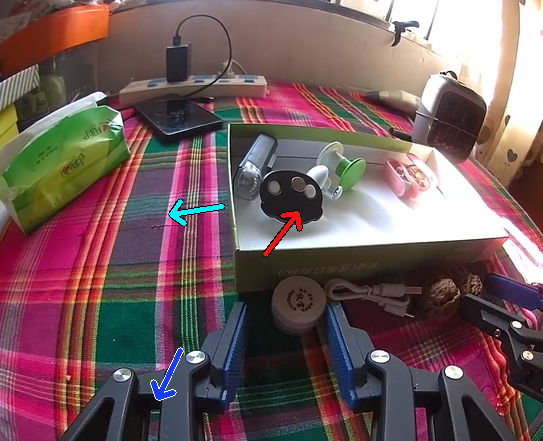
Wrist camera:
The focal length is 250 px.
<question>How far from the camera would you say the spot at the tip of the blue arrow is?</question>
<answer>Estimated at 5.9 centimetres.</answer>
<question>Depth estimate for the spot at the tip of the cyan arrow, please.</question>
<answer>I'd say 17.4 centimetres.</answer>
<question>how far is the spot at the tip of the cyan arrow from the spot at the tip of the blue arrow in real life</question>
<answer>My estimate is 13.4 centimetres.</answer>
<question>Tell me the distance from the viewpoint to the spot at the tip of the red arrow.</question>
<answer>I'd estimate 17.1 centimetres.</answer>
